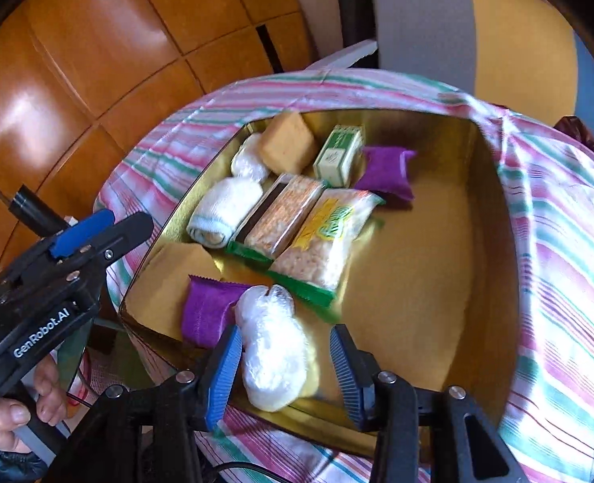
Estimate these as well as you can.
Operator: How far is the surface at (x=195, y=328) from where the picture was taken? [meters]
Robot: Maybe 0.150 meters.
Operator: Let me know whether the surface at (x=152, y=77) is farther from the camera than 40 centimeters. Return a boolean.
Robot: true
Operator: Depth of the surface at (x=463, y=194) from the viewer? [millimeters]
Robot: Its depth is about 193 millimeters.
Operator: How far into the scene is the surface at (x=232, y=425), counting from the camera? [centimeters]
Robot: 13.6 centimeters or so.
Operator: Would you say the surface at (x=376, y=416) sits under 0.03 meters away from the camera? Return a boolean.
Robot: false
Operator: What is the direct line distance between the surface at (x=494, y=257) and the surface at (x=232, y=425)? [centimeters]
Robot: Somewhere around 22.6 centimeters.
